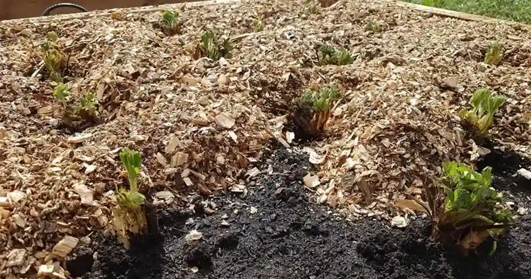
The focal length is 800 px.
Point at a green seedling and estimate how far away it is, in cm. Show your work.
Position in the image: (130, 200)
Endpoints: (128, 248), (132, 150)
Span in pixels = sqrt((132 - 128)**2 + (248 - 150)**2) = 98 px
Actual span ~ 12.0 cm
Distance from the camera = focal length * actual span / span in pixels = 800 * 12.0 / 98 = 98.0 cm
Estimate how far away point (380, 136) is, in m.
1.13
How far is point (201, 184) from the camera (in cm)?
108.4
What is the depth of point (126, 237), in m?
0.99
